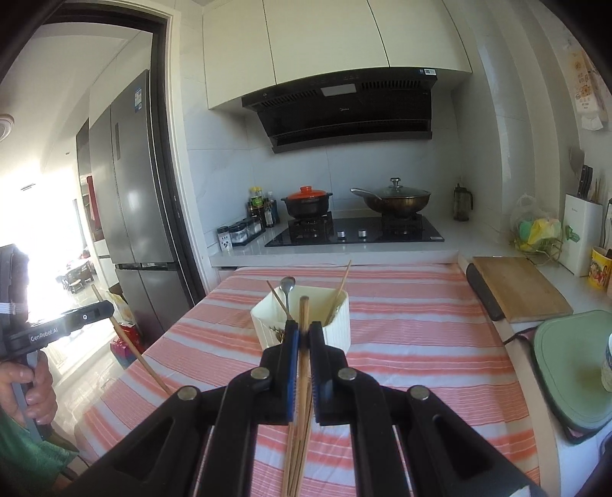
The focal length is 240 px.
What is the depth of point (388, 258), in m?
0.779
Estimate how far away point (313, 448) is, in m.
0.267
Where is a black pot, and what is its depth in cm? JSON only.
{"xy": [311, 206], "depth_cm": 104.9}
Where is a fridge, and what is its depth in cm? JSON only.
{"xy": [158, 292], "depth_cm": 119.0}
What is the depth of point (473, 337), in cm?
39.3
